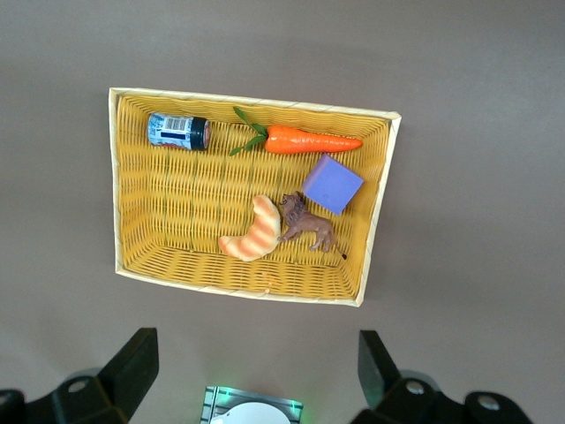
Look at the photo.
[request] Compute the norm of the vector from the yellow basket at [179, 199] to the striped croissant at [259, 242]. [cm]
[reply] About 14.9 centimetres
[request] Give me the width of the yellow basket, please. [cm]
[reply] About 37.7 centimetres
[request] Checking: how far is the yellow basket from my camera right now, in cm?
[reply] About 54.9 centimetres
